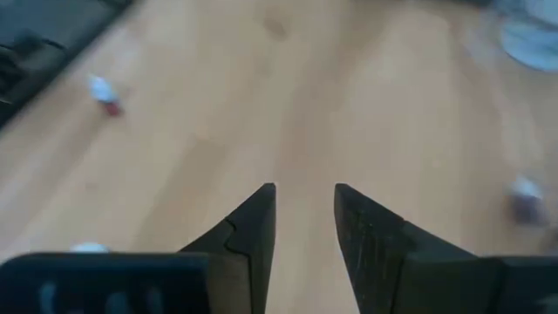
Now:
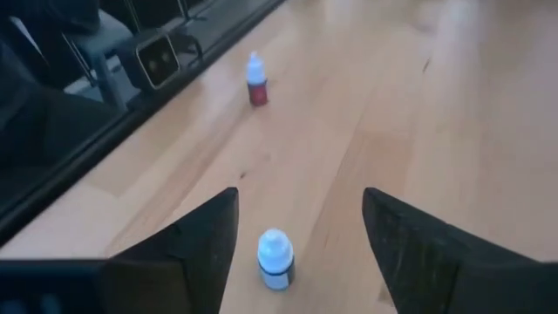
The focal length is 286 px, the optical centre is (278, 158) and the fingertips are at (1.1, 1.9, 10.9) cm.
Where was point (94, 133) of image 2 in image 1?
out of view
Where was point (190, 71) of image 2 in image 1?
[39, 78]
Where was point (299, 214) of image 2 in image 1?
[125, 225]
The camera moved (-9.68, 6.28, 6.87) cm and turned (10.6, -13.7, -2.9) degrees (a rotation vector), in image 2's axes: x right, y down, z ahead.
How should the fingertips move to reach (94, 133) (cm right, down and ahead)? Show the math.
Match in image 1: out of view, so can't triangulate
Estimated depth ≈ 24.2 cm
Right of the camera ≈ -15.7 cm
Down from the camera ≈ -2.2 cm
Offset = (right, down, depth) - fingertips = (-15.7, -2.2, 24.2) - (1.1, 1.9, 10.9) = (-16.8, -4.1, 13.3) cm
Would closing now pinch that exact spot? no
